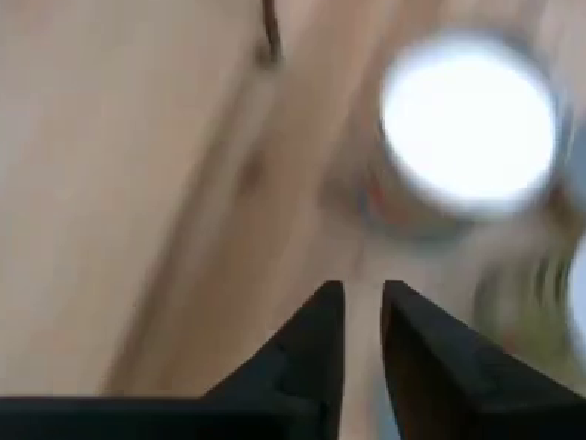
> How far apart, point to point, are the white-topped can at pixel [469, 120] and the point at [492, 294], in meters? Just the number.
0.099
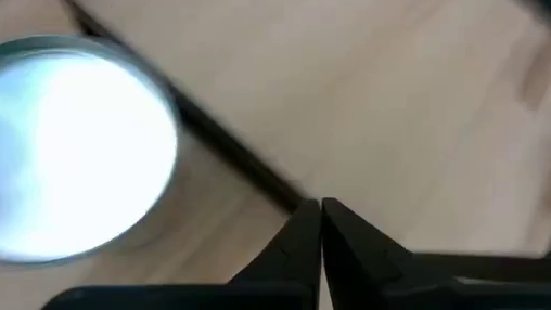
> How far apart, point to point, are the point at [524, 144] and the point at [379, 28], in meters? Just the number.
0.143
